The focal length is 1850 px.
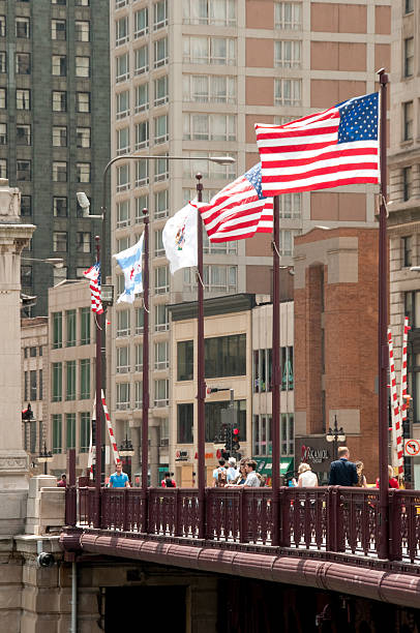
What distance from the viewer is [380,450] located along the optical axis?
26609 millimetres

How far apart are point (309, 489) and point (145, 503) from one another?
42.6ft

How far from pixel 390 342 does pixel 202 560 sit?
34420 mm

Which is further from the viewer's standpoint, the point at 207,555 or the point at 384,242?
the point at 207,555

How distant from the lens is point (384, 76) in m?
26.7

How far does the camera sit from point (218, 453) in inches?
2955

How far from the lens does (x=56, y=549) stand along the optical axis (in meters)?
48.3

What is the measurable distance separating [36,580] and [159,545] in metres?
9.86

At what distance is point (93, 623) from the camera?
48938 mm

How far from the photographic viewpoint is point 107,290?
5000 cm

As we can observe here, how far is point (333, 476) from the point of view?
102 ft

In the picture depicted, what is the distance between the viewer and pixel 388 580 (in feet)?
83.3

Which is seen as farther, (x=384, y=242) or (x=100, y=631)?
(x=100, y=631)

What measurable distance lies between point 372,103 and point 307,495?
7.04 m

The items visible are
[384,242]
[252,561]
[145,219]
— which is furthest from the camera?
[145,219]

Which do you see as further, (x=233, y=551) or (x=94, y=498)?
(x=94, y=498)

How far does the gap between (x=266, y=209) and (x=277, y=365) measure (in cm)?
374

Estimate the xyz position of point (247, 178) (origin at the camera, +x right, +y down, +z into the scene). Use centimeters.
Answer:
(72, -262, 3506)

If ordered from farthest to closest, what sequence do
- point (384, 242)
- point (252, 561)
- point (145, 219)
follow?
point (145, 219) → point (252, 561) → point (384, 242)

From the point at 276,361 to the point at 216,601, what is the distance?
18077 mm

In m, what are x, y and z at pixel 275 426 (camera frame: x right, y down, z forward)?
(1.13, 1.89, 31.72)

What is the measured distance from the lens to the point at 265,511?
1309 inches

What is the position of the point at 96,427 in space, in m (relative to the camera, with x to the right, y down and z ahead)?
(-3.02, 2.96, 49.28)
